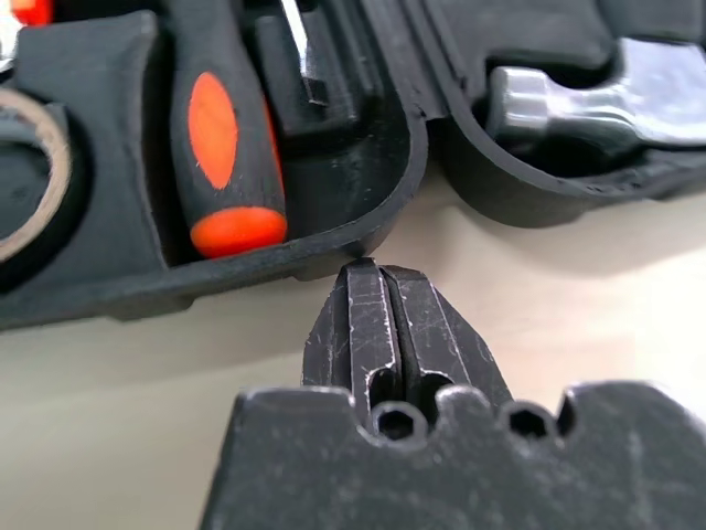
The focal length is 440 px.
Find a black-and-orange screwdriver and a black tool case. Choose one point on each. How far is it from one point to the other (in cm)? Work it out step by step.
Black-and-orange screwdriver: pixel (224, 148), depth ~ 10.5 cm
Black tool case: pixel (405, 65), depth ~ 11.9 cm
Difference across the image ~ 5.2 cm
Depth difference = 11.9 - 10.5 = 1.4 cm
Total distance = sqrt(difference across the image**2 + depth difference**2) = sqrt(5.2**2 + 1.4**2) = 5.4 cm
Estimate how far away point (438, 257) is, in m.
0.123
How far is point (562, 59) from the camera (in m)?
0.125
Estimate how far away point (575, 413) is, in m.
0.051
